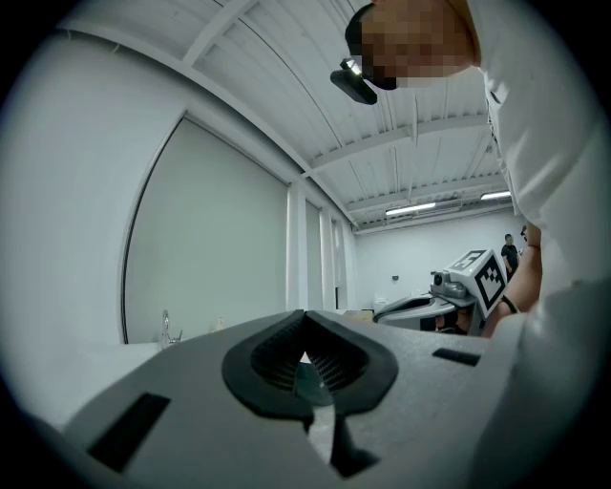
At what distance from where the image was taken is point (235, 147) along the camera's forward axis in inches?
52.95

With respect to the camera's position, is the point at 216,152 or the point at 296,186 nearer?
the point at 216,152

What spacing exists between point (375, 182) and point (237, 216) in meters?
2.722

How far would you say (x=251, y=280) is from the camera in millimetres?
1345

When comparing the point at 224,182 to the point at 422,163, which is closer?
the point at 224,182

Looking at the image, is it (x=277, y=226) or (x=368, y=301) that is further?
(x=368, y=301)

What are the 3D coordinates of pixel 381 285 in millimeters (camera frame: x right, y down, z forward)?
(2307, 1274, 3831)

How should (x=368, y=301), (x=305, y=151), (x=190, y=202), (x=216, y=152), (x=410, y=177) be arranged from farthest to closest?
(x=368, y=301) > (x=410, y=177) > (x=305, y=151) > (x=216, y=152) > (x=190, y=202)

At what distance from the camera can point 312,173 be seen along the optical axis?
83.01 inches

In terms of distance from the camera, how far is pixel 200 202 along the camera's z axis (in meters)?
0.998

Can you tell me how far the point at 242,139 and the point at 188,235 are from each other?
1149mm

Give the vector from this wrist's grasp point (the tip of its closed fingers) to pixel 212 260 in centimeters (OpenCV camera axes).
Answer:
(-73.2, 9.4, 92.5)

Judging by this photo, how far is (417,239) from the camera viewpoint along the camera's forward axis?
351.9cm

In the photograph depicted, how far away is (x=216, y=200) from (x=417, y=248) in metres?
4.719

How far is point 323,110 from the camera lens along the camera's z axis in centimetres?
129.2

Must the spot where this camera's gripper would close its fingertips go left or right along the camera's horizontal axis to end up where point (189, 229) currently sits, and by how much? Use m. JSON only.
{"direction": "left", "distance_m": 0.854}

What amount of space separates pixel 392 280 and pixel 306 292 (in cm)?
315.9

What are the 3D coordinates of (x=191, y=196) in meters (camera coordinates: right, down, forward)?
(-0.877, -0.360, 0.937)

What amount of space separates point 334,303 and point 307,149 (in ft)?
8.795

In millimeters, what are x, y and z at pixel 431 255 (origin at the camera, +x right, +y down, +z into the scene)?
(3587, 381, 3236)

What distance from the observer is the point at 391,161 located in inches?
80.86

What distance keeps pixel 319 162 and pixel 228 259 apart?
180.9cm

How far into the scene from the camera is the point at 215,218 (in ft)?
3.635

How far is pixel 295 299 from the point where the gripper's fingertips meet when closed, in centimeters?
174.1

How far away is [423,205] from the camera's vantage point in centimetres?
268.4

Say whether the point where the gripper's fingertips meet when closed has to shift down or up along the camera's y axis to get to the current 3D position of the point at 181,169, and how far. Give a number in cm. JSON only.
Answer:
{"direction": "up", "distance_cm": 63.0}

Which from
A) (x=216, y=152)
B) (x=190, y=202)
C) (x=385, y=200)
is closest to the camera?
(x=190, y=202)
